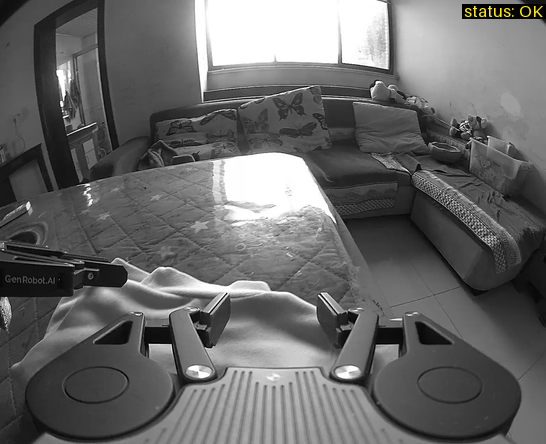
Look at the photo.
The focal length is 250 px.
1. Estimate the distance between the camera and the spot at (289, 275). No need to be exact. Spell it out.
Nine inches.
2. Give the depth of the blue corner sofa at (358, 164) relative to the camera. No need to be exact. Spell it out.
Fifty-six inches.
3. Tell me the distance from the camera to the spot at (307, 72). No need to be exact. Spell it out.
Eighty-four inches.
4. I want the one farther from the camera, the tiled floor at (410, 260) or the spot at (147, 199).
The tiled floor at (410, 260).
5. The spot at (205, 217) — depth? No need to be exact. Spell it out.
Thirteen inches.
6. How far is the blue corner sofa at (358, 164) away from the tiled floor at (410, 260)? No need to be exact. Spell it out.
Twenty-five inches.
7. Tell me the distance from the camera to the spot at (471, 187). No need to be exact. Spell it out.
Forty-four inches.
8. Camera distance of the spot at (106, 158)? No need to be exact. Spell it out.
Forty-seven inches.
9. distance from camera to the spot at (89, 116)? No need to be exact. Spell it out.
One hundred fifteen inches.
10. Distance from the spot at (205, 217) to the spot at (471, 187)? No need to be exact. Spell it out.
Fifty-eight inches.
